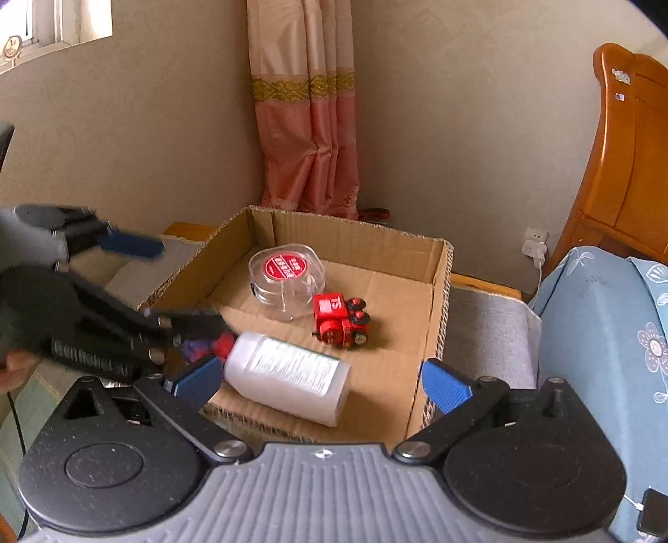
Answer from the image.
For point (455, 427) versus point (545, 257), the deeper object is point (545, 257).
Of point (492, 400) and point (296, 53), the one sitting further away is point (296, 53).
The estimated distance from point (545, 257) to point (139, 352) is 43.6 inches.
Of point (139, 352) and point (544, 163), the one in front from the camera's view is point (139, 352).
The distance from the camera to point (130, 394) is 3.1 inches.
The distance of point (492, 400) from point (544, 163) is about 37.8 inches.
